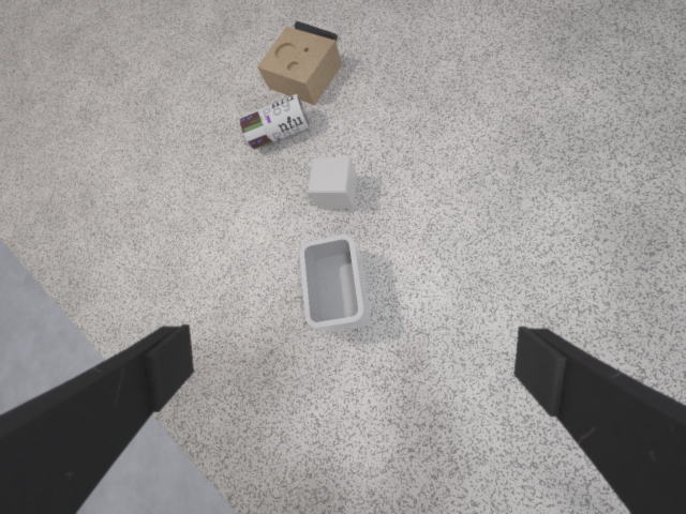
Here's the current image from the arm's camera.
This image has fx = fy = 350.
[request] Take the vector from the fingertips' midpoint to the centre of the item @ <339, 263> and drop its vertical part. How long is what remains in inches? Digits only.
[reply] 3
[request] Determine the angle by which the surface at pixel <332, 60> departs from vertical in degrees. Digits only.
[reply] 0
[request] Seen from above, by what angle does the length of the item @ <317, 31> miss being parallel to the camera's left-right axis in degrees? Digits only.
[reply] 35
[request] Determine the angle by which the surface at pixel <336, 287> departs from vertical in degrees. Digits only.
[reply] 90
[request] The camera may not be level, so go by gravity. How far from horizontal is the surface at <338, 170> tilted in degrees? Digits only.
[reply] 0
